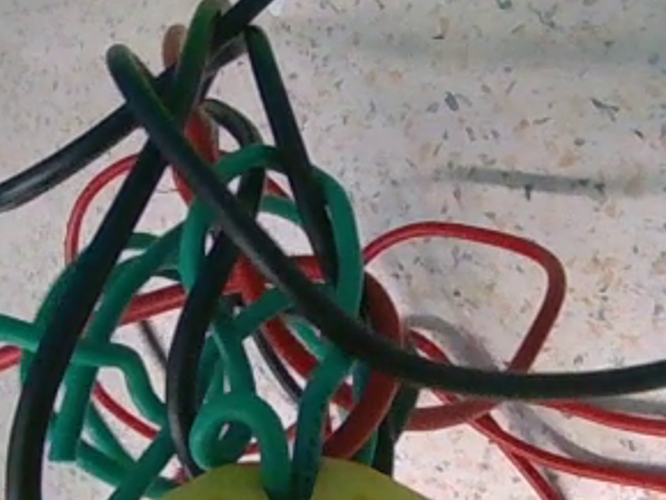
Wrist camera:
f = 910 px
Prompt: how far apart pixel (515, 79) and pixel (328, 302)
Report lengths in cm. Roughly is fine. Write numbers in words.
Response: twelve centimetres

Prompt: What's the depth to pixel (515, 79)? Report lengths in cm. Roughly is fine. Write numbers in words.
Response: twenty centimetres

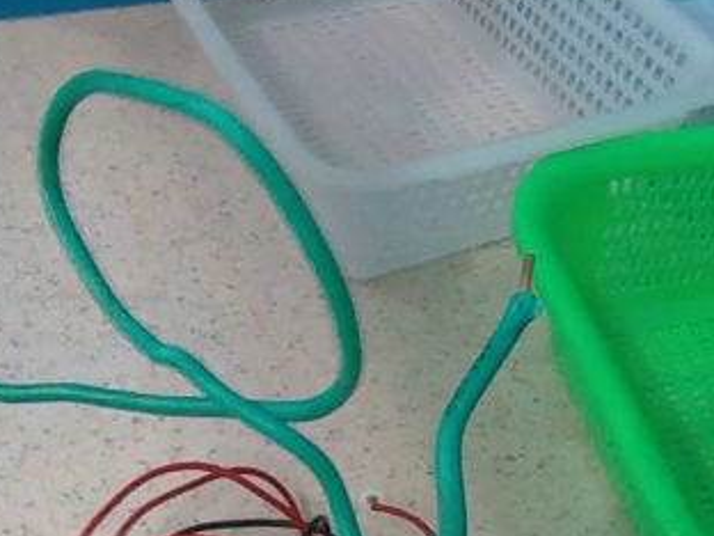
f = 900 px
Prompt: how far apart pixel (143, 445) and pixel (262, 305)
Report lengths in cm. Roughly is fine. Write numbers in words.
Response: ten centimetres

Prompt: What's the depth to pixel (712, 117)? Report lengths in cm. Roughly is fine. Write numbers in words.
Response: forty-seven centimetres

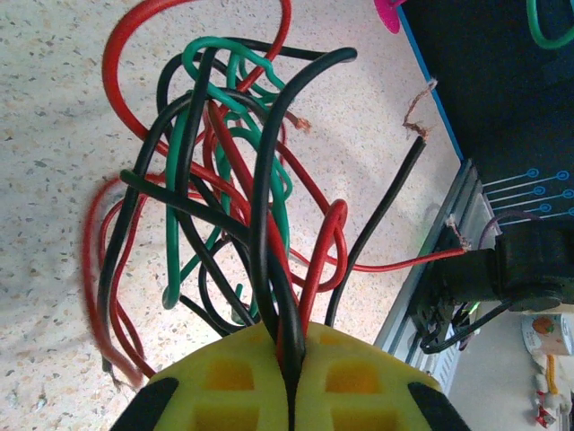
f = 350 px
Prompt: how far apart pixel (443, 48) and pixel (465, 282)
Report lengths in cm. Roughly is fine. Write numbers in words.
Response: forty-two centimetres

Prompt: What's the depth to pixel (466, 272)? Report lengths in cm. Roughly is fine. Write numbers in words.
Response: forty centimetres

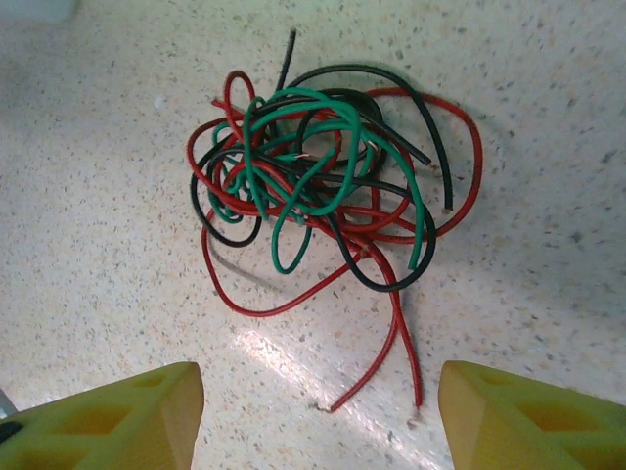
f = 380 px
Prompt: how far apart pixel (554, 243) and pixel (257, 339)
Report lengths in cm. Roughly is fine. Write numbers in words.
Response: fifteen centimetres

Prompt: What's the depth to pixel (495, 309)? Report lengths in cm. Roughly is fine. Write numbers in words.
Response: sixteen centimetres

